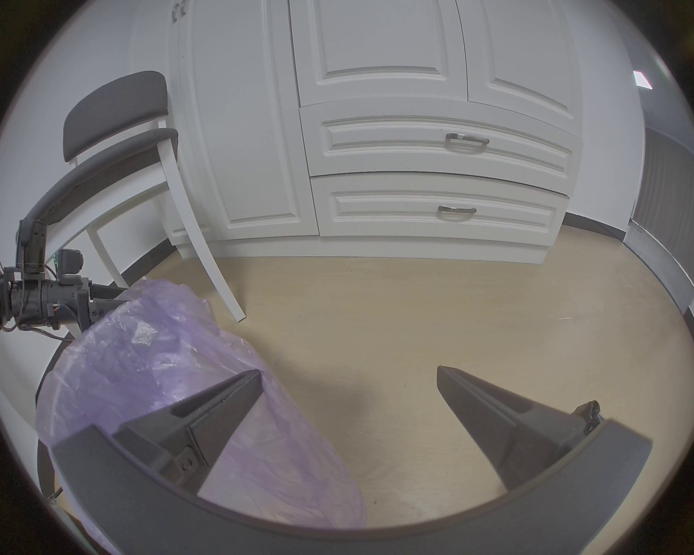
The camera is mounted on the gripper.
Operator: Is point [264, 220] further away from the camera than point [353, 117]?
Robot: yep
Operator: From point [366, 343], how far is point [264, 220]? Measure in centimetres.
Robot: ~50.0 centimeters
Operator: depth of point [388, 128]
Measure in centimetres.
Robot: ~36.1 centimeters
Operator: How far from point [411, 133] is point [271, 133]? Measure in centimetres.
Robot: ~35.5 centimeters
